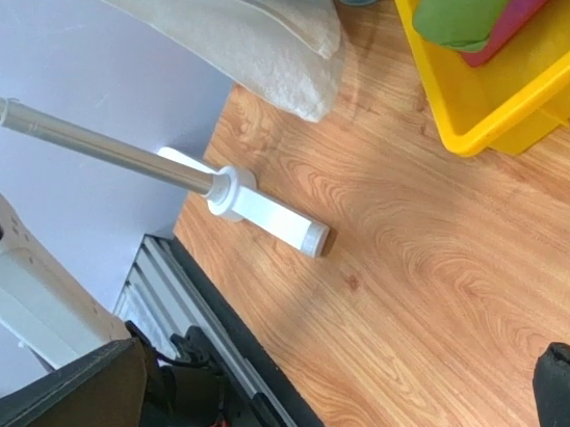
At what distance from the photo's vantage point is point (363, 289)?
567 mm

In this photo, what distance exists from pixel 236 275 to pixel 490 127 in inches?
15.22

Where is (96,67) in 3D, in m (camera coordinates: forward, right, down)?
(0.813, -0.216, -0.167)

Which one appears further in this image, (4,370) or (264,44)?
(4,370)

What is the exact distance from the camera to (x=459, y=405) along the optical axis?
18.00 inches

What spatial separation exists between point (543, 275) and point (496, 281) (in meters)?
0.04

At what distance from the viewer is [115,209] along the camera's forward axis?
917 mm

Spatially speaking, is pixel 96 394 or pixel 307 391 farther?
pixel 307 391

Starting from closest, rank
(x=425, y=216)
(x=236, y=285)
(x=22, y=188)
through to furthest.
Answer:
(x=425, y=216) → (x=236, y=285) → (x=22, y=188)

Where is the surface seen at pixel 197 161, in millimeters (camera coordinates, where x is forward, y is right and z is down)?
(823, -102, -60)

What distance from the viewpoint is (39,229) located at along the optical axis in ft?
2.91

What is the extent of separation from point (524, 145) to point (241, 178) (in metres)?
0.35

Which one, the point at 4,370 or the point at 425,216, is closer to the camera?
the point at 425,216

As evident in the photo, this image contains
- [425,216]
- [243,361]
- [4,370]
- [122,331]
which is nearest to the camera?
[425,216]

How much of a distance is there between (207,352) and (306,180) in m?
0.23

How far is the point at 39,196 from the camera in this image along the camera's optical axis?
869 mm

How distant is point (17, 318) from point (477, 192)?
34.9cm

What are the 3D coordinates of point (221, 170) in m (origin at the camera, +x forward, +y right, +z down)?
(0.755, -0.068, -0.045)

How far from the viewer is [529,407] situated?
0.41 m

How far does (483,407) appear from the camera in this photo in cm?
44.2

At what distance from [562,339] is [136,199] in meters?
0.64

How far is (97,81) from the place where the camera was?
2.695 ft

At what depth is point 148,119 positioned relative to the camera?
868 mm
